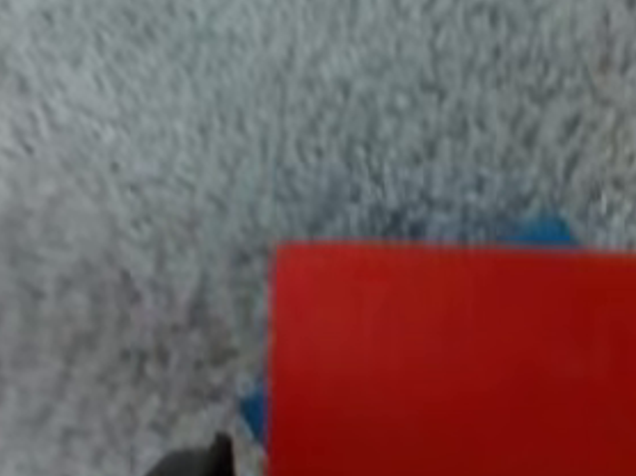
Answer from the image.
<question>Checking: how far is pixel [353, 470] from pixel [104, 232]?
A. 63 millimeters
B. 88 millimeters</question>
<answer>B</answer>
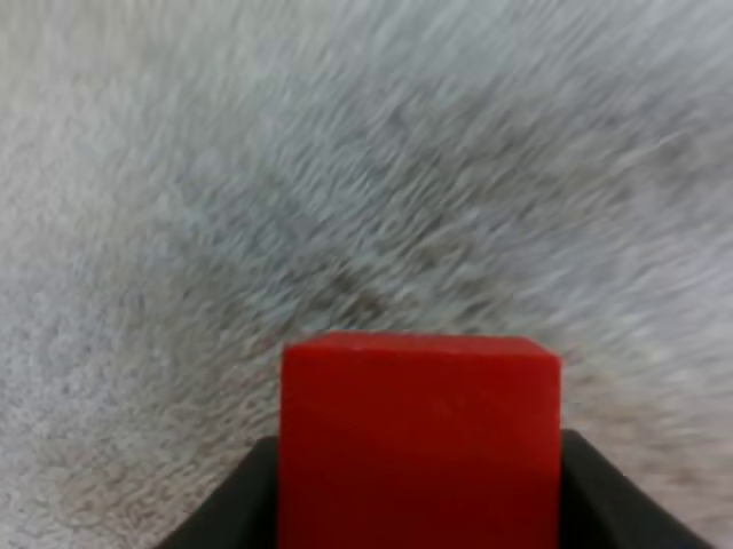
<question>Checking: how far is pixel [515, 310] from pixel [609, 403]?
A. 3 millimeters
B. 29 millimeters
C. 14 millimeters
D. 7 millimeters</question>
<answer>B</answer>
